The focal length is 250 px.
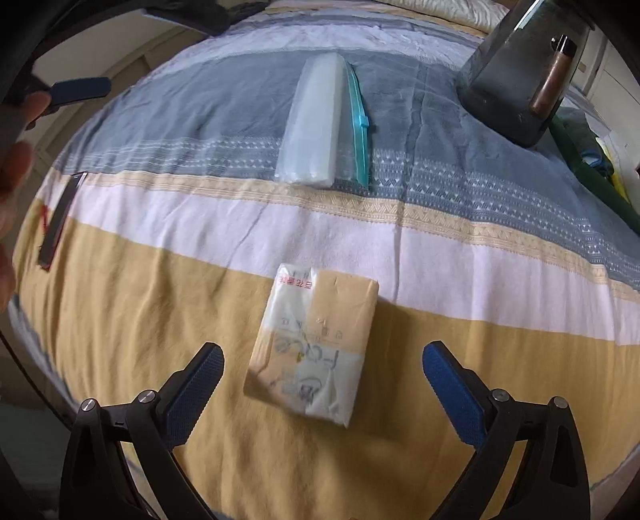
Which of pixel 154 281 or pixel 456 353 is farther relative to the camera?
pixel 154 281

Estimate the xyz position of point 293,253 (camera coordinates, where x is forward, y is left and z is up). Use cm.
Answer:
(17.9, 2.1, 1.5)

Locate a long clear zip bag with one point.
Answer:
(320, 124)

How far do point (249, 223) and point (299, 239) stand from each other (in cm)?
4.5

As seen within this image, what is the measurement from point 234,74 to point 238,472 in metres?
0.545

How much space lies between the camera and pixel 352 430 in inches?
5.27

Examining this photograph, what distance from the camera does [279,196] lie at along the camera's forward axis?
0.200 meters

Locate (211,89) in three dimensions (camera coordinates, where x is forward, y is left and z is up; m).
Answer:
(0.300, 0.189, 0.312)

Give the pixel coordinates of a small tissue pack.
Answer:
[313,348]

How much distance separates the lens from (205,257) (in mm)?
182

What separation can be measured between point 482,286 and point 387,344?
8.9cm

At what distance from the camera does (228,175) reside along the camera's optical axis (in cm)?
21.4

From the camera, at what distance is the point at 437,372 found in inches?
3.57

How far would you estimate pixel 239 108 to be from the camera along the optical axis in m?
0.263

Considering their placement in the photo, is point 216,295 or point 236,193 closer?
point 216,295

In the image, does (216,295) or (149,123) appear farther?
(149,123)

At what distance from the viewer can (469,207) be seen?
0.189 meters

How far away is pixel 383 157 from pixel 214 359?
0.706 ft

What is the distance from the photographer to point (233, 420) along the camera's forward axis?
138 millimetres
